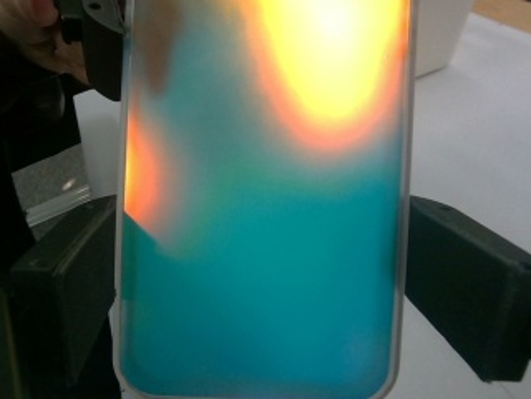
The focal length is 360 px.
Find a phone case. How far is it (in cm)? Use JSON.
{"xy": [263, 195], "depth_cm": 8.1}
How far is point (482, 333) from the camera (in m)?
0.068
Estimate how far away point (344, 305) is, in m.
0.080
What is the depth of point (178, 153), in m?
0.083
